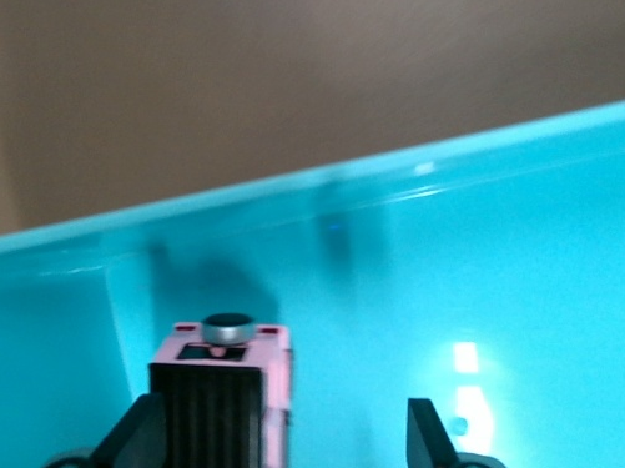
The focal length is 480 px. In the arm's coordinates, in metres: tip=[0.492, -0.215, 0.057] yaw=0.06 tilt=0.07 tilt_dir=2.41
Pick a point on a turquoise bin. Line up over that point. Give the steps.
Turquoise bin: pixel (515, 275)
Where the gripper would land: (294, 392)
Offset right in the picture ≈ 0.096 m
Offset up in the picture ≈ 0.039 m
Picture right, in the arm's axes = (cos(yaw), sin(yaw)) = (cos(0.06), sin(0.06)) = (0.998, 0.060)
Picture up, in the arm's axes = (-sin(yaw), cos(yaw)) = (-0.060, 0.998)
Move = offset right × picture right + offset up × picture up = 0.096 × (0.998, 0.060) + 0.039 × (-0.060, 0.998) = (0.093, 0.045) m
Goal = tip + move = (0.492, -0.215) + (0.093, 0.045) = (0.585, -0.170) m
Distance to move = √(0.093² + 0.045²) = 0.103 m
Lined up to begin with (within 0.02 m)? 0.103 ≥ 0.02, so no
